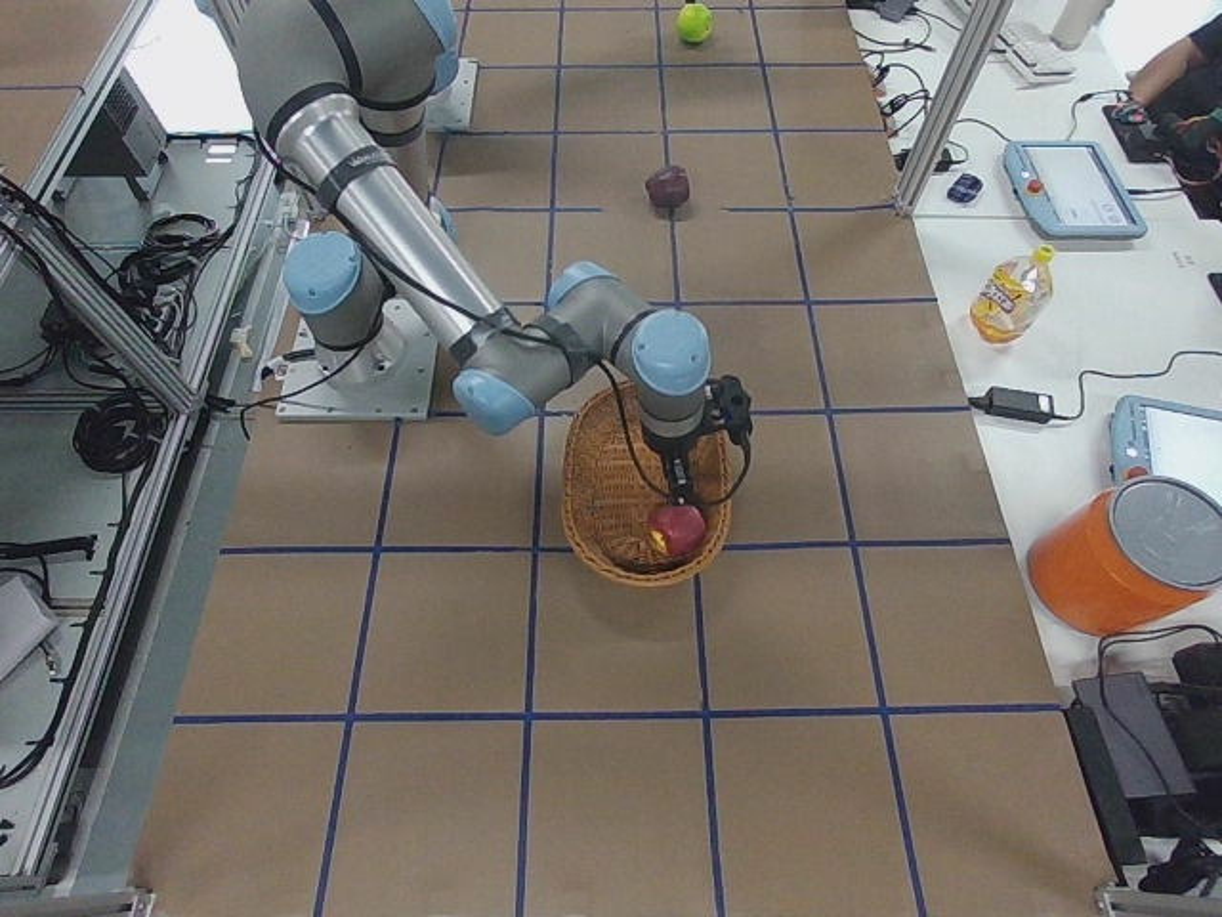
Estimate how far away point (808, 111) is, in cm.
157.3
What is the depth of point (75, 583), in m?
1.715
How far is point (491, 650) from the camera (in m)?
0.991
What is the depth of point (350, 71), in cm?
69.5
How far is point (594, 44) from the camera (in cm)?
170.2
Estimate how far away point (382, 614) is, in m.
1.015
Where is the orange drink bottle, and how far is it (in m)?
(1016, 291), 1.251 m
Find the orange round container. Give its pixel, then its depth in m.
(1135, 554), 0.916 m
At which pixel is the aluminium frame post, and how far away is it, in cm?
(938, 140), 125.5 cm
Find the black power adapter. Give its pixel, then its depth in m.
(1032, 405), 1.255 m
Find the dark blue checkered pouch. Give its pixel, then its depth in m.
(965, 188), 1.526 m
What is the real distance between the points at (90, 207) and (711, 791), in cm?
268.8
